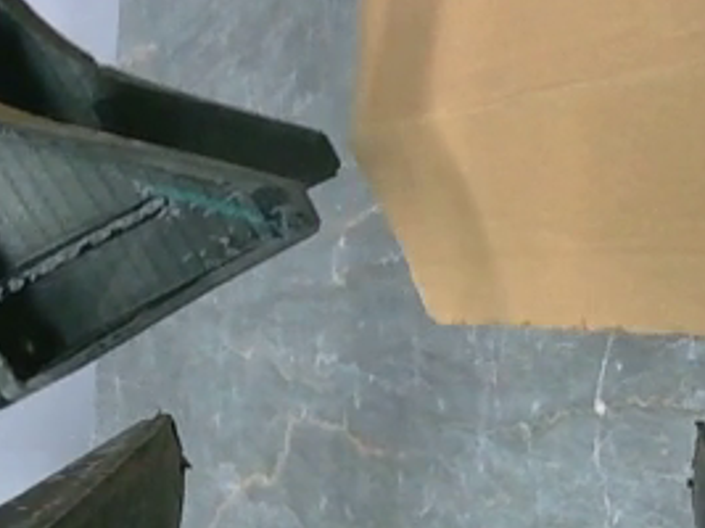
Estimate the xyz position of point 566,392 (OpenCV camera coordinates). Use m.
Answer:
(0.067, 0.040, 0.314)

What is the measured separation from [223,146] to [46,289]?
0.297ft

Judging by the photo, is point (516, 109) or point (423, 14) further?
point (423, 14)

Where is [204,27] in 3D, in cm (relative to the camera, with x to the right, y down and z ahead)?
(-7.6, -12.3, 55.5)

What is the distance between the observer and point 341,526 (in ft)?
1.411

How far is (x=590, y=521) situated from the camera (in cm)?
30.4

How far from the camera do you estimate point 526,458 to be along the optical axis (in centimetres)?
32.9

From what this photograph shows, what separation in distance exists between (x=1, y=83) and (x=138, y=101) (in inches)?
1.53

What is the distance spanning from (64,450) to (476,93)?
629 millimetres

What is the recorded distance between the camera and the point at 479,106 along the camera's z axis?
0.234m

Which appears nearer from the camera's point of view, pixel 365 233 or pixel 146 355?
pixel 365 233

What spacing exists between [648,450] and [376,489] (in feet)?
0.483

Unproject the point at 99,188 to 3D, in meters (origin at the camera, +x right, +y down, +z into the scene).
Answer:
(-0.057, -0.017, 0.240)

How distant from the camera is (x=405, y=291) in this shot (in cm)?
39.2

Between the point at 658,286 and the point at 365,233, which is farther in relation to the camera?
the point at 365,233

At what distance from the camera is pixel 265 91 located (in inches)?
19.44

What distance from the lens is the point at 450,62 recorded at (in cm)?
24.2

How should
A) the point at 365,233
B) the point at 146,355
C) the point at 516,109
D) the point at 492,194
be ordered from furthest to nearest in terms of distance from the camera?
the point at 146,355 → the point at 365,233 → the point at 492,194 → the point at 516,109

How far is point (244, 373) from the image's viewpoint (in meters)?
0.512

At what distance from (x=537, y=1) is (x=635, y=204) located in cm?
4.8

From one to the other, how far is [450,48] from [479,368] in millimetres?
141

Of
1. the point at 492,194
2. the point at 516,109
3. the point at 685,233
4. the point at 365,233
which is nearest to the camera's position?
the point at 685,233

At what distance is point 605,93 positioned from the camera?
0.659 ft
